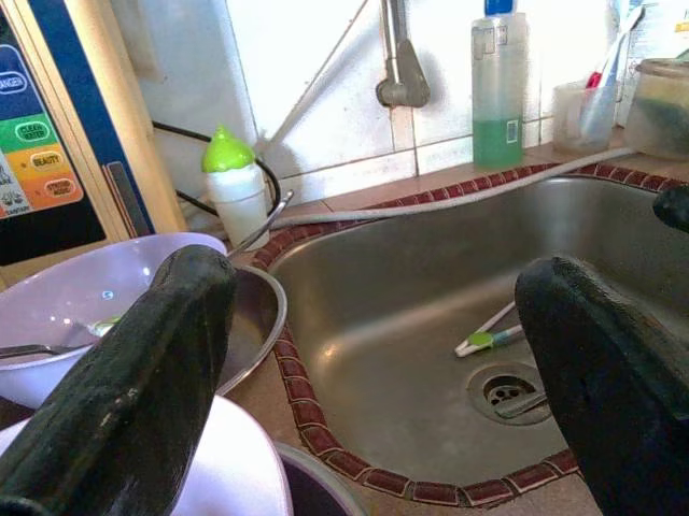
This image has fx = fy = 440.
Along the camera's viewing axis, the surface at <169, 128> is 18 in out.
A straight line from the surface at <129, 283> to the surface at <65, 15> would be 7 in long.
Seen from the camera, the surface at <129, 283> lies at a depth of 12 in.
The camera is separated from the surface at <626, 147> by 20 in.
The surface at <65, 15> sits 10 in from the camera.
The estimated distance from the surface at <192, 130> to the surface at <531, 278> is 17 in.
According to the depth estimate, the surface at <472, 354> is 19 in from the camera.
